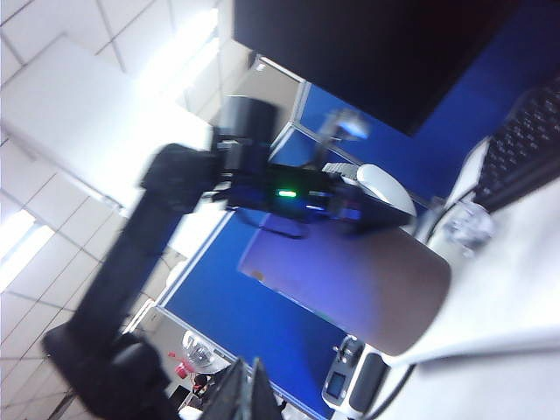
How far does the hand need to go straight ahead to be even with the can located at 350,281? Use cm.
33.4cm.
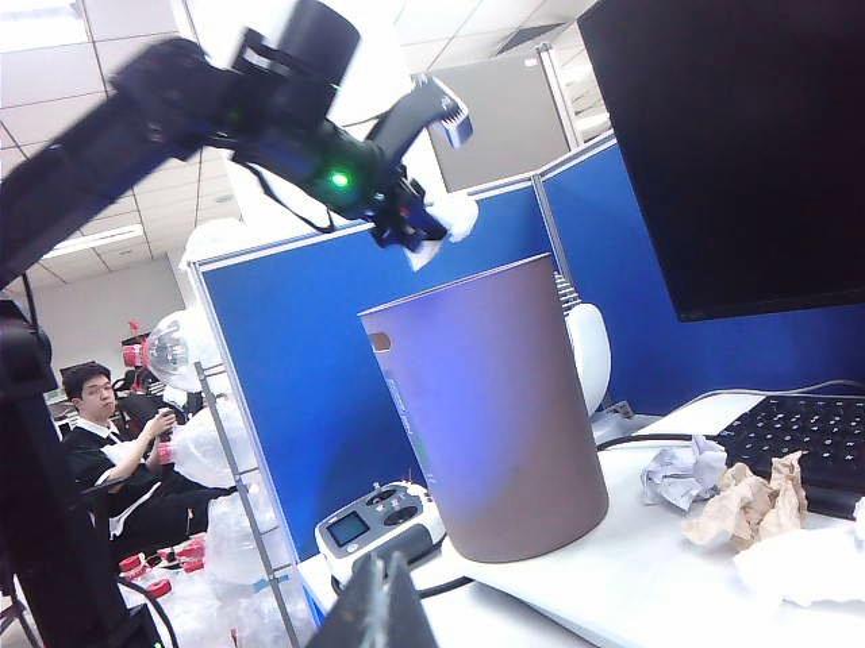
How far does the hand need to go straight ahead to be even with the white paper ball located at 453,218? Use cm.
42.7cm.
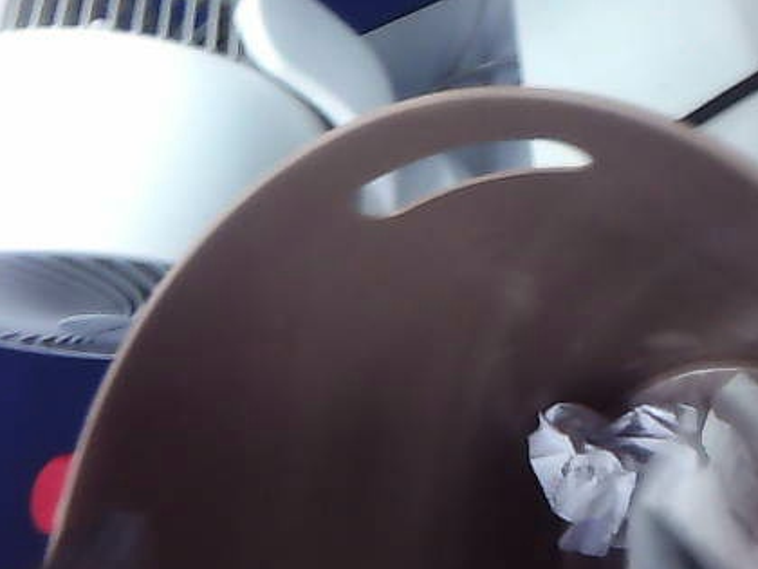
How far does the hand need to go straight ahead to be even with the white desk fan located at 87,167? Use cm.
21.6cm.
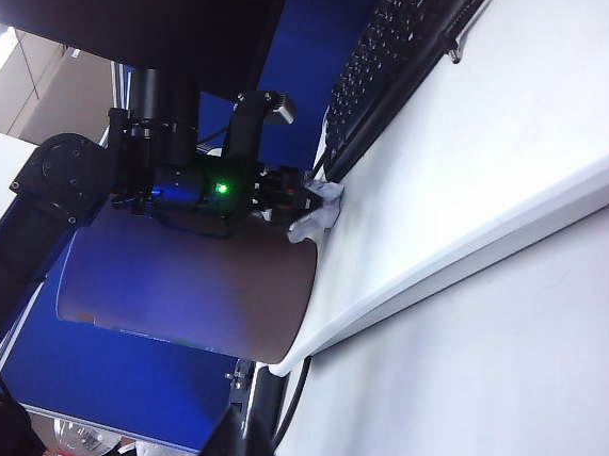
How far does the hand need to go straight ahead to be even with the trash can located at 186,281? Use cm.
34.1cm.
